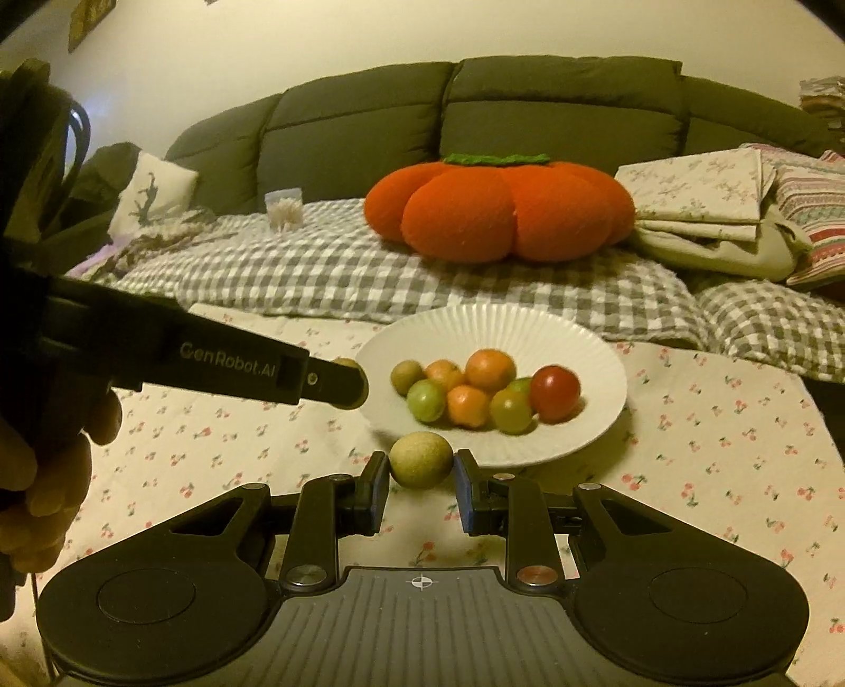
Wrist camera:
farther of the white plate @ (535, 337) and the cherry-print cloth @ (726, 444) - the white plate
estimated width of the red tomato @ (555, 387) - 3.5 cm
